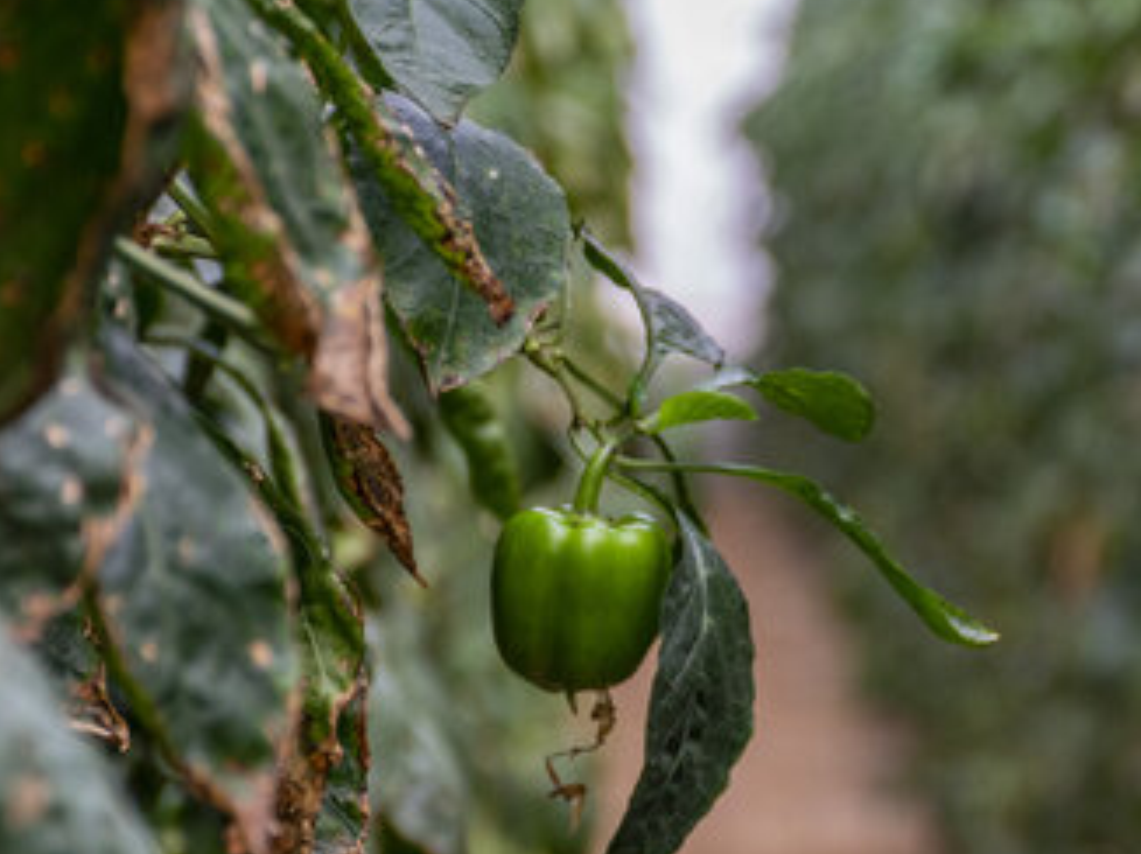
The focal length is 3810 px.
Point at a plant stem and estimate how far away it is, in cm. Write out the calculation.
Pixel: (194, 288)
Edges: (117, 243), (267, 337)
Span in pixels = sqrt((267 - 117)^2 + (337 - 243)^2) = 177 px
Actual span ≈ 5.6 cm
Depth = focal length * actual span / span in pixels = 3810 * 5.6 / 177 = 120.5 cm
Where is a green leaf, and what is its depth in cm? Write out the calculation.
Pixel: (197, 607)
Edges: (127, 341), (246, 852)
Span in pixels = sqrt((246 - 127)^2 + (852 - 341)^2) = 525 px
Actual span ≈ 14.8 cm
Depth = focal length * actual span / span in pixels = 3810 * 14.8 / 525 = 107.4 cm
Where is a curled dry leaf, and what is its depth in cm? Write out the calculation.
Pixel: (372, 488)
Edges: (334, 418), (421, 582)
Span in pixels = sqrt((421 - 334)^2 + (582 - 418)^2) = 186 px
Actual span ≈ 6.4 cm
Depth = focal length * actual span / span in pixels = 3810 * 6.4 / 186 = 131.1 cm
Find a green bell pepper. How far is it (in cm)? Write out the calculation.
Pixel: (579, 589)
Edges: (554, 687), (610, 446)
Span in pixels = sqrt((610 - 554)^2 + (687 - 446)^2) = 247 px
Actual span ≈ 8.7 cm
Depth = focal length * actual span / span in pixels = 3810 * 8.7 / 247 = 134.2 cm
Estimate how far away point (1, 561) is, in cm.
103.9
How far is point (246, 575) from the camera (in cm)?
107.7
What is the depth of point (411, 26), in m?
1.30
